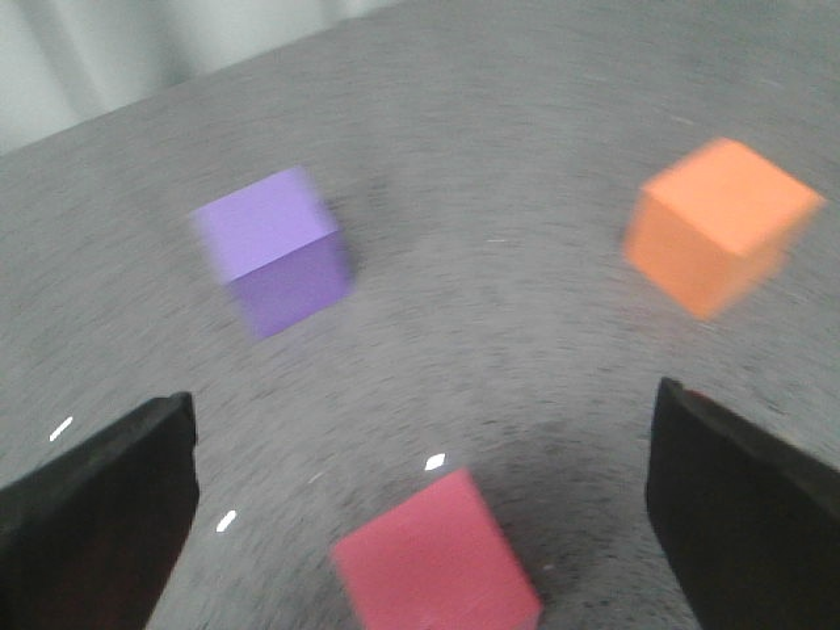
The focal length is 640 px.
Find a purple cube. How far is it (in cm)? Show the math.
Location: (272, 236)
Opposite edges: (245, 186), (309, 314)
Span in pixels = √((309 - 245)² + (314 - 186)²) = 143 px
Physical span ≈ 8.3 cm
Depth = focal length × physical span / span in pixels = 640 × 8.3 / 143 = 37.1 cm
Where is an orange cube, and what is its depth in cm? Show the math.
Location: (718, 217)
Opposite edges: (667, 292), (758, 155)
Span in pixels = √((758 - 667)² + (292 - 155)²) = 164 px
Physical span ≈ 8.7 cm
Depth = focal length × physical span / span in pixels = 640 × 8.7 / 164 = 34.0 cm
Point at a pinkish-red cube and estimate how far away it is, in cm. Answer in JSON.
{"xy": [433, 565], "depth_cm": 24.7}
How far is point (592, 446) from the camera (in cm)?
32.8
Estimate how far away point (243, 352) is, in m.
0.38
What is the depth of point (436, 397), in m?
0.35
